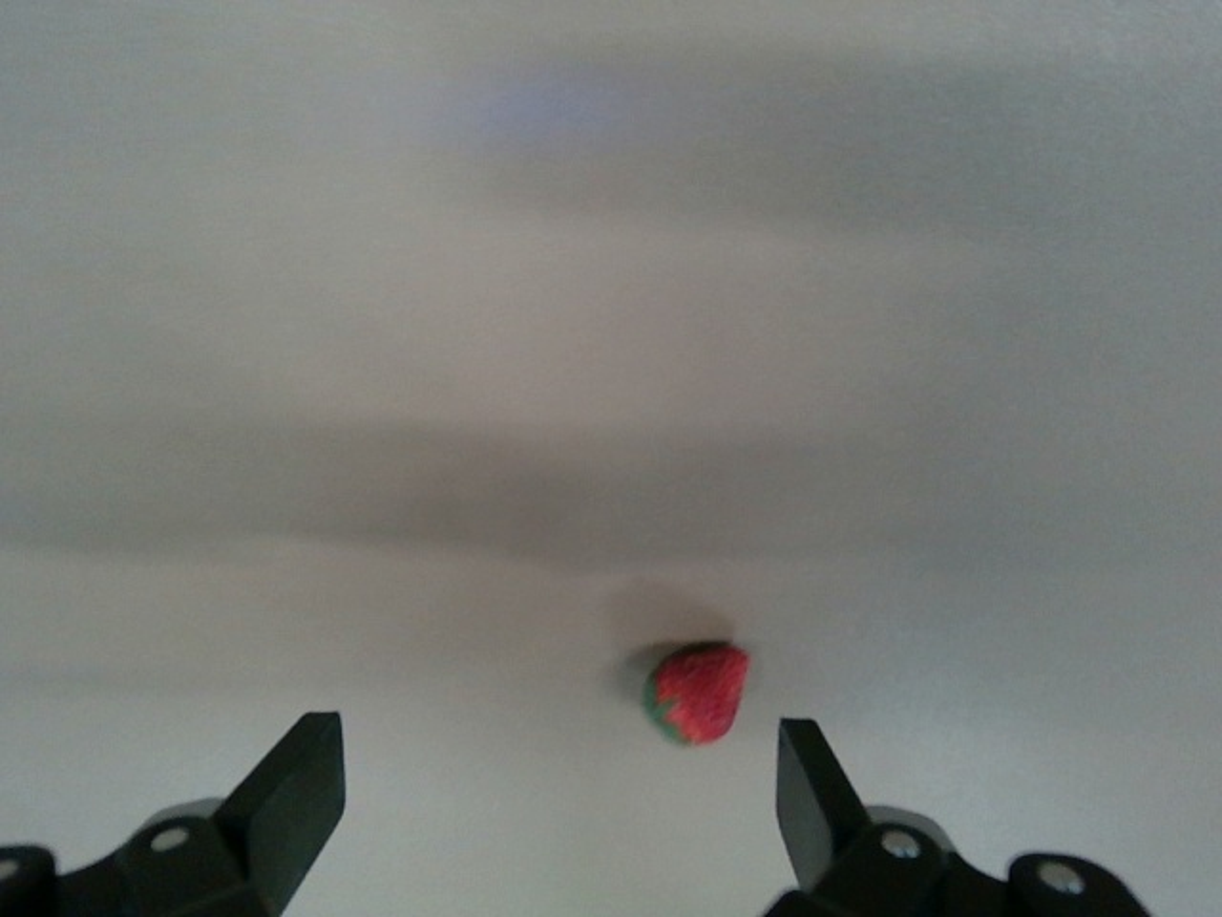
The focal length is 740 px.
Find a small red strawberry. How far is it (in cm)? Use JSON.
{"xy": [694, 688], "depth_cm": 24.6}
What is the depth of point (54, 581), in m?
0.232
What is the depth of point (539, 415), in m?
0.210
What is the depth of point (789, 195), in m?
0.181
